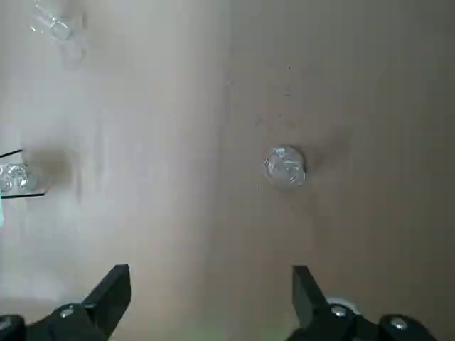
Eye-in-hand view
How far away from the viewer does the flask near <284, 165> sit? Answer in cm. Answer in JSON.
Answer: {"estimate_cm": 59.9}
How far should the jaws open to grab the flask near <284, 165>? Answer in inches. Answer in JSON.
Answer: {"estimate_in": 3.3}
